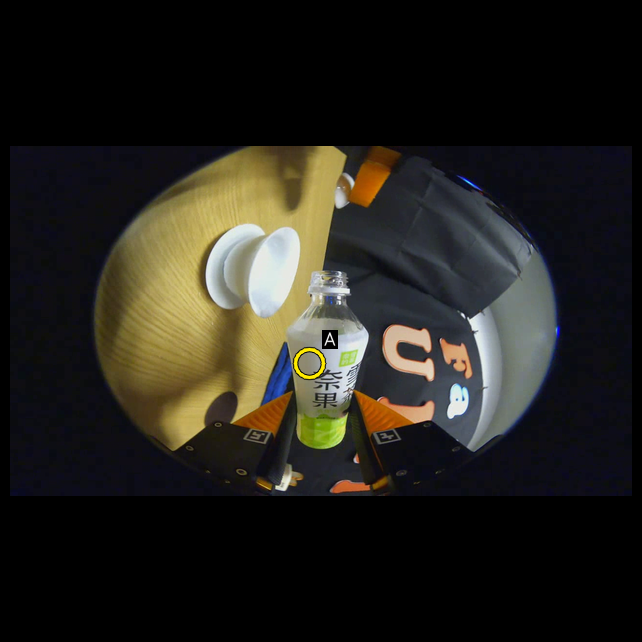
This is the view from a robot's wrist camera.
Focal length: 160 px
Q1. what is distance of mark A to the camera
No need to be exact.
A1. 3 in.

